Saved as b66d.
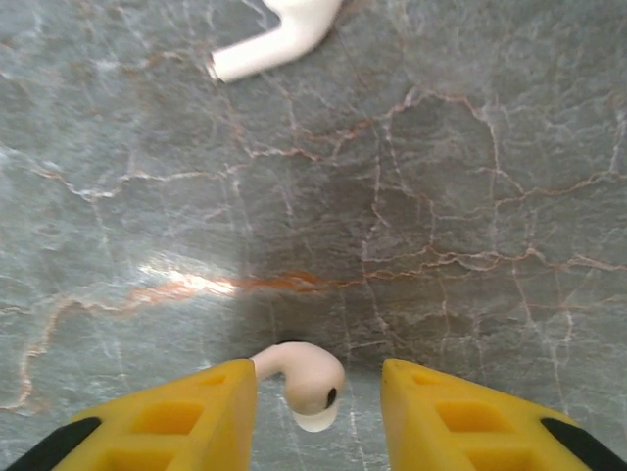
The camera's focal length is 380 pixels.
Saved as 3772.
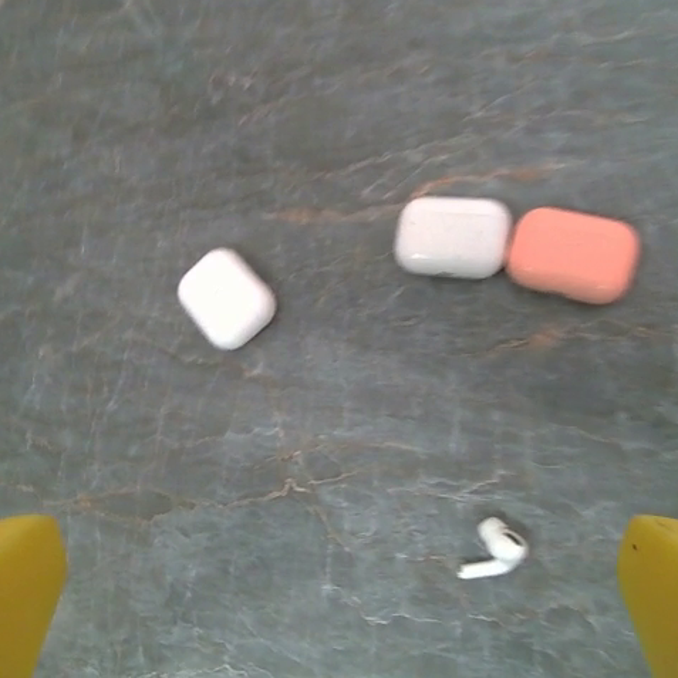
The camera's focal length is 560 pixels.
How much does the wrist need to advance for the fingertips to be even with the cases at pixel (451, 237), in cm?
21.9 cm
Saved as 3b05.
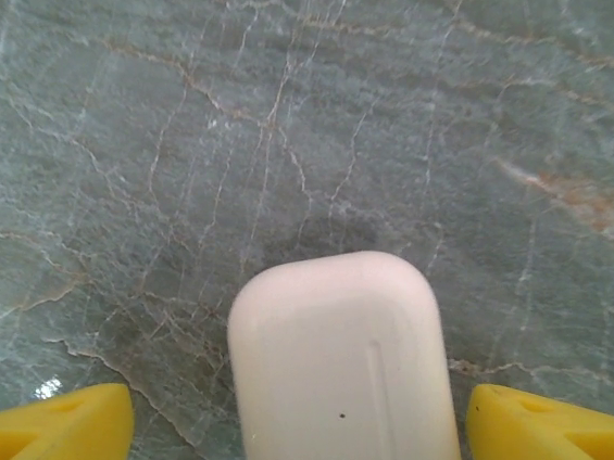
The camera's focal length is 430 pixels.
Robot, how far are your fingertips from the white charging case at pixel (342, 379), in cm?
1.6 cm
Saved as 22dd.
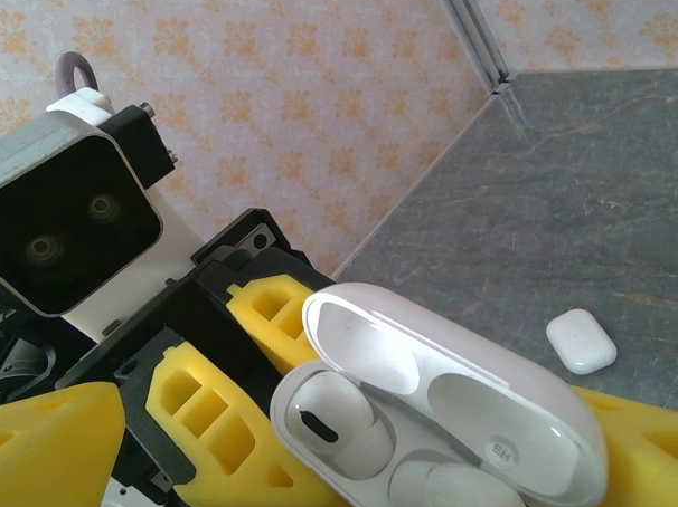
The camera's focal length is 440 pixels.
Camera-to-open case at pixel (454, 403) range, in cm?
7.8 cm
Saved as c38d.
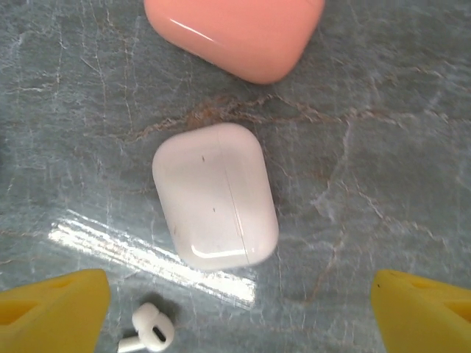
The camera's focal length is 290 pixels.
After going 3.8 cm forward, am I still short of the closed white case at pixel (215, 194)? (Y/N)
N
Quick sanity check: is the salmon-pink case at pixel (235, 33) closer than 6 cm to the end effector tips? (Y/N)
N
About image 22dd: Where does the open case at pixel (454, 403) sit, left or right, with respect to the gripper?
Right
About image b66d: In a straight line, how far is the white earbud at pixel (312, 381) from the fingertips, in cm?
0.2 cm
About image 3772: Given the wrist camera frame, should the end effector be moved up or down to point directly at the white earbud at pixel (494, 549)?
Down
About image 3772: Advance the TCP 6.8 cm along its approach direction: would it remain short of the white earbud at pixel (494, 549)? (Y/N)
Y
